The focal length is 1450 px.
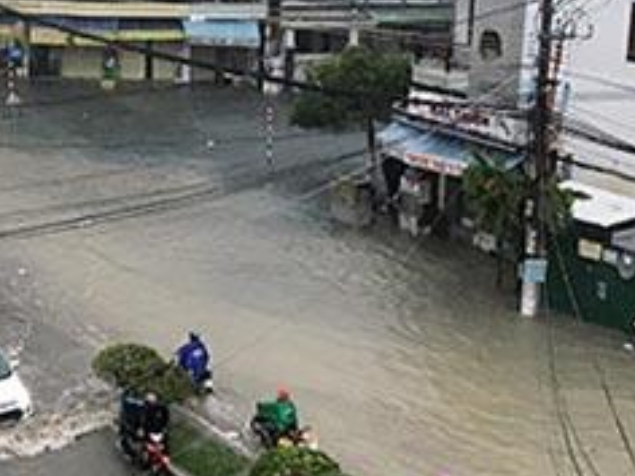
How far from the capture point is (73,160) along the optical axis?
29.9 meters

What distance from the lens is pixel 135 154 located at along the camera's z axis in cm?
3078

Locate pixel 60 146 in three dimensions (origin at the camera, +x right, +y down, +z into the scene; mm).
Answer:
(-5570, -1984, 31246)

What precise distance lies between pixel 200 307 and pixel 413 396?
4.15m

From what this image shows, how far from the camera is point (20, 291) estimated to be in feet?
70.5

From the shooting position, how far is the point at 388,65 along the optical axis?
32.2m

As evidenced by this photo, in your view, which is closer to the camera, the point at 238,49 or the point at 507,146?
the point at 507,146

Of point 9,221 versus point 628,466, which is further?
point 9,221

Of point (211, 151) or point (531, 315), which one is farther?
point (211, 151)

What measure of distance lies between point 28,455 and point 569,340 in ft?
27.4

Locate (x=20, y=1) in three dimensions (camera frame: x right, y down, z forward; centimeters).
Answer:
(-795, -637, 3828)

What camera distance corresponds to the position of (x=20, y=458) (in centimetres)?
1580

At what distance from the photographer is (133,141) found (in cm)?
3218

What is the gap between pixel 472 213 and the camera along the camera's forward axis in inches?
962

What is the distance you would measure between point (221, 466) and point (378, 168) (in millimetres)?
12142

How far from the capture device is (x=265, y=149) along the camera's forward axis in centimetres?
3212

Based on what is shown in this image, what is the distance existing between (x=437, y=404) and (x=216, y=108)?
63.5 ft

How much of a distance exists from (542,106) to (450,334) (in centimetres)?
344

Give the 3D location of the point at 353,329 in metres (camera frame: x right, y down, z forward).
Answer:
(0.49, 1.29, 20.97)

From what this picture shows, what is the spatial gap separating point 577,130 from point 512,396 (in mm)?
5552

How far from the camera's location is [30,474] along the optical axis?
15.4 meters

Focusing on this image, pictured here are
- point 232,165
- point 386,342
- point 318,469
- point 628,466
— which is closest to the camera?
point 318,469

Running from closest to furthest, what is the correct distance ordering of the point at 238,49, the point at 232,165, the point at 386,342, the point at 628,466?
the point at 628,466
the point at 386,342
the point at 232,165
the point at 238,49
